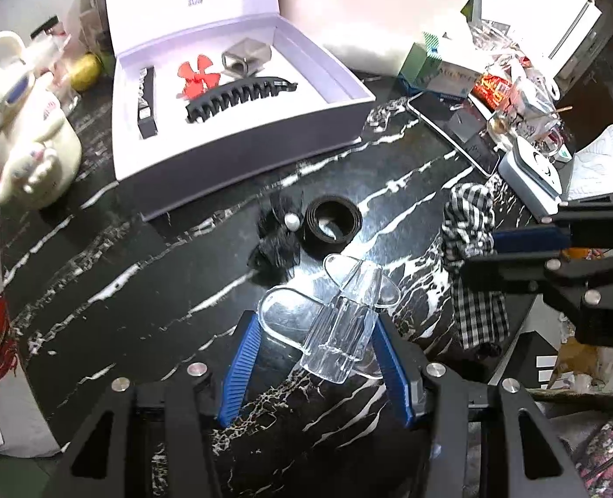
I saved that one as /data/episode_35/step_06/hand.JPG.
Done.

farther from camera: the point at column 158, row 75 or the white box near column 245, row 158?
Between the point at column 158, row 75 and the white box near column 245, row 158, the more distant from the lens is the point at column 158, row 75.
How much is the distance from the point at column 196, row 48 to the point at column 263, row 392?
The point at column 196, row 48 and the point at column 263, row 392 are 0.392 meters apart.
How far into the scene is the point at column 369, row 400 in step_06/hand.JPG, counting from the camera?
Along the camera's viewing axis, the point at column 369, row 400 in step_06/hand.JPG is 0.176 meters out.
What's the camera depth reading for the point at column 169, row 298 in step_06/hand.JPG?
Relative to the camera, the point at column 169, row 298 in step_06/hand.JPG sits at a depth of 0.182 meters.
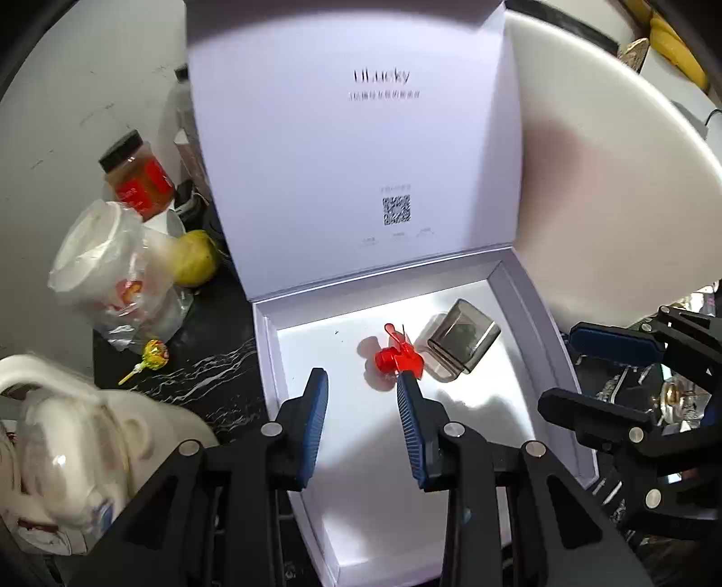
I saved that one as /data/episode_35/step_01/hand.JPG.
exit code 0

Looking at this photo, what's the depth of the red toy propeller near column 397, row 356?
Looking through the camera, the red toy propeller near column 397, row 356 is about 0.205 meters away.
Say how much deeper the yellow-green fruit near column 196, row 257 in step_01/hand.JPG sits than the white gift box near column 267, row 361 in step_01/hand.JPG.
The depth offset of the yellow-green fruit near column 196, row 257 in step_01/hand.JPG relative to the white gift box near column 267, row 361 in step_01/hand.JPG is 0.041 meters.
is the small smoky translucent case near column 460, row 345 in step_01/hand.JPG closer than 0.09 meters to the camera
no
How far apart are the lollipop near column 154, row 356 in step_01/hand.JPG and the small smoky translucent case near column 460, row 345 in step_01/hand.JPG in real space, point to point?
As the crow flies, the lollipop near column 154, row 356 in step_01/hand.JPG to the small smoky translucent case near column 460, row 345 in step_01/hand.JPG is 0.270 meters.
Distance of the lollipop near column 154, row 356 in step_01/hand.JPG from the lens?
The image puts the lollipop near column 154, row 356 in step_01/hand.JPG at a depth of 0.204 meters.
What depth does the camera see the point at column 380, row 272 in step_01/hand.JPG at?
Along the camera's viewing axis, the point at column 380, row 272 in step_01/hand.JPG is 0.202 meters out.
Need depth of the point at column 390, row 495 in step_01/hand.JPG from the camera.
The point at column 390, row 495 in step_01/hand.JPG appears at a camera distance of 0.181 meters.
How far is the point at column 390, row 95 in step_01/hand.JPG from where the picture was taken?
Looking through the camera, the point at column 390, row 95 in step_01/hand.JPG is about 0.130 meters away.
